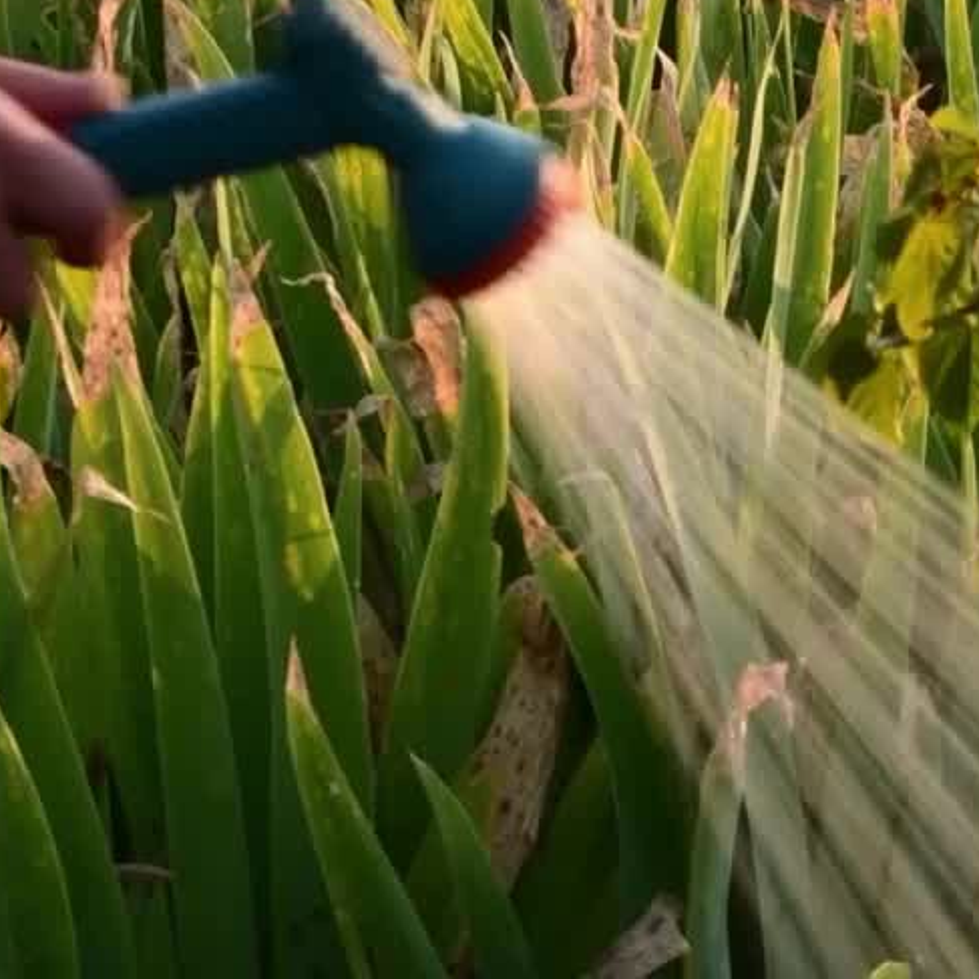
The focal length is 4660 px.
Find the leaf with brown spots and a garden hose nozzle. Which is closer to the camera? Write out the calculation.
Leaf with brown spots: at (521, 732), depth ≈ 159.9 cm
Garden hose nozzle: at (338, 111), depth ≈ 132.4 cm
Comparison: 132.4 < 159.9
Closer: garden hose nozzle
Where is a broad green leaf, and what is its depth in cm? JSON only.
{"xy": [457, 585], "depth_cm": 162.0}
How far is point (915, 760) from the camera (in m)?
1.582
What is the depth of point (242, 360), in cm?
161.6
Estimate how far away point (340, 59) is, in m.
1.320
